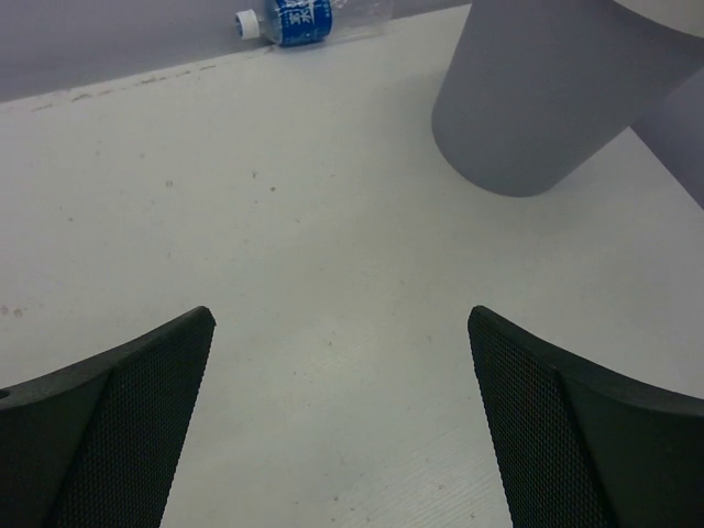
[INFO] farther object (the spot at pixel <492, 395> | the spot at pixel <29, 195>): spot at pixel <29, 195>
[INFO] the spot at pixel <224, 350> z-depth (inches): 15.5
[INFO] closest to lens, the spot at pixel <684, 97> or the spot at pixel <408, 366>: spot at pixel <408, 366>
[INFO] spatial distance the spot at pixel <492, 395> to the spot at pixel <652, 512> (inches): 2.5
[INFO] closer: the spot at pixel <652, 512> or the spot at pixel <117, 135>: spot at pixel <652, 512>
